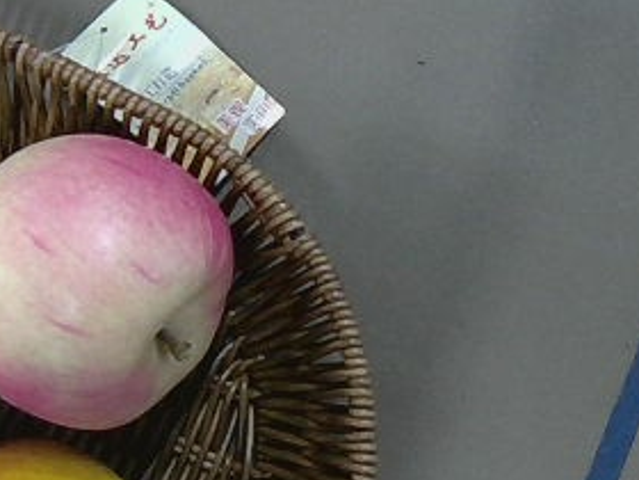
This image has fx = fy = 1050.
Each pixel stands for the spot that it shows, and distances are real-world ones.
Pixel [628, 339] and pixel [631, 188] sit about 5 cm from each other.
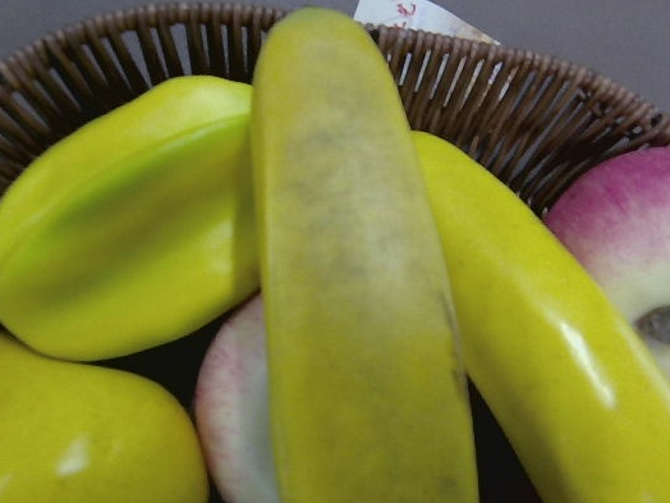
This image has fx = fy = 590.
Pixel [27, 210] and pixel [601, 10] sit about 25 cm from each other.
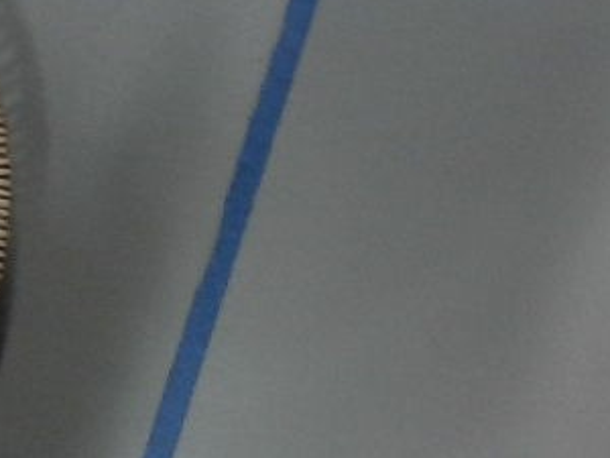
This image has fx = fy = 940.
Pixel [310, 255] and pixel [454, 58] sit about 9 cm from each other.
